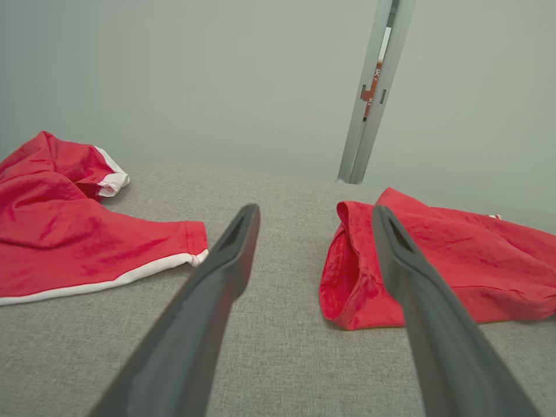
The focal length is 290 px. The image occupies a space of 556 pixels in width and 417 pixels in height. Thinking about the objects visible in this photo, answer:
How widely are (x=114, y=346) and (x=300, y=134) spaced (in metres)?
0.630

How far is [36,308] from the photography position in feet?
0.749

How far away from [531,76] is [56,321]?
99.3 cm

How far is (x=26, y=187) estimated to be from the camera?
291 mm

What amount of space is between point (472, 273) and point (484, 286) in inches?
0.90

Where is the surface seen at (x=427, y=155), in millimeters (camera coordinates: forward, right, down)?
(755, 420, -149)

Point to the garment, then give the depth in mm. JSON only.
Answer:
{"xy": [475, 266], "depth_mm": 265}

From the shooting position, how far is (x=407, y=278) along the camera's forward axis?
0.241ft

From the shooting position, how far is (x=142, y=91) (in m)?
0.702

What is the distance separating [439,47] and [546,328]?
63.3cm

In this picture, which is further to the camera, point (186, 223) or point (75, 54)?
point (75, 54)

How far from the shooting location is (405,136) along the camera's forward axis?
28.78 inches

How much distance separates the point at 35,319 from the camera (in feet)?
0.725

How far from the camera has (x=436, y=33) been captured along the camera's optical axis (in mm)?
602

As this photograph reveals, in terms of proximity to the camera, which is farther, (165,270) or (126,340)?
(165,270)

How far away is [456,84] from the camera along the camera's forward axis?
2.143 ft

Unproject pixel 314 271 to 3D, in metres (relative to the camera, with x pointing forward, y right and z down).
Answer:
(0.281, 0.037, 0.063)

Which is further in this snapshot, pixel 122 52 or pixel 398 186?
pixel 398 186
